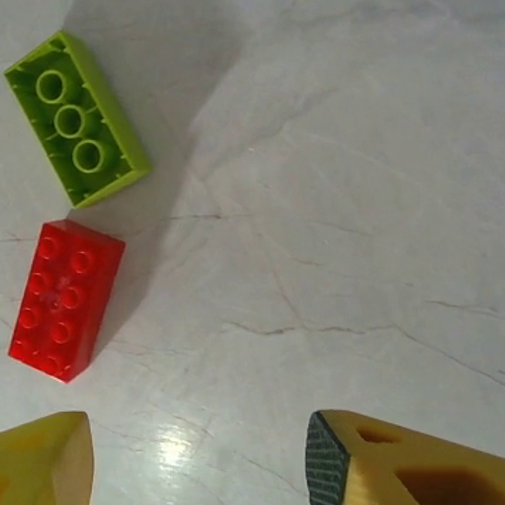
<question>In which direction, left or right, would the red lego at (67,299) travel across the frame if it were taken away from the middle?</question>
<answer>Left</answer>
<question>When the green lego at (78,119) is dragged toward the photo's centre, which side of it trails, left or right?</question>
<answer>Left</answer>
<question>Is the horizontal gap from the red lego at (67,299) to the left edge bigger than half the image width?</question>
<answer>No</answer>
